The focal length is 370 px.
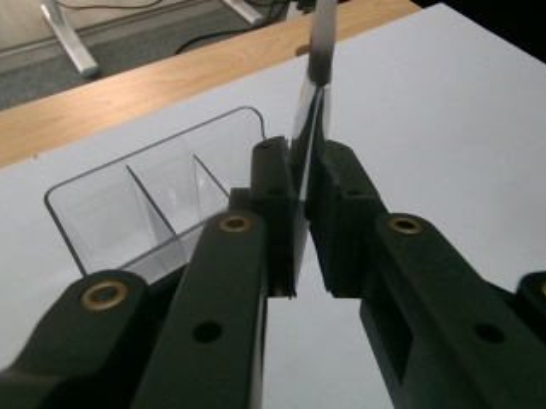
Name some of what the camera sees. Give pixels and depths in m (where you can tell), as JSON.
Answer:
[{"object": "box", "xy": [128, 205], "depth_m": 0.227}, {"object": "thin flat grey strip", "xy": [323, 51]}]

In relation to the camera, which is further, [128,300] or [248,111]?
[248,111]

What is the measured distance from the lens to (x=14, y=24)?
56.23 inches

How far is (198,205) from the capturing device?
27.7cm

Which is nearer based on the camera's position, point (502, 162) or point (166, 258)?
point (166, 258)

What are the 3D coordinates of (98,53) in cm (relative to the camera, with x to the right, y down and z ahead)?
(-69.4, -60.0, 147.1)

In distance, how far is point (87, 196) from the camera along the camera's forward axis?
0.20m

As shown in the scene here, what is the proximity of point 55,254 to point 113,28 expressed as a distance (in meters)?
1.62

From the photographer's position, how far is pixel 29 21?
145.2cm

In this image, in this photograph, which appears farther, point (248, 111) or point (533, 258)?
point (533, 258)

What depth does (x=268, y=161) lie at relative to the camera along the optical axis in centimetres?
10.5

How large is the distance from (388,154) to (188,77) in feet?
0.81

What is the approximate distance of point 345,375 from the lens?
24.3cm

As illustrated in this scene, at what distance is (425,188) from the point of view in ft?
1.13

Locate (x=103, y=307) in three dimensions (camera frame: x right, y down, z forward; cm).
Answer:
(-2.8, 1.7, 6.1)

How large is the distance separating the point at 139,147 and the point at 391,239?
0.31 metres

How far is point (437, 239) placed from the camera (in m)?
0.08

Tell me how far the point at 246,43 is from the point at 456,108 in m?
0.27
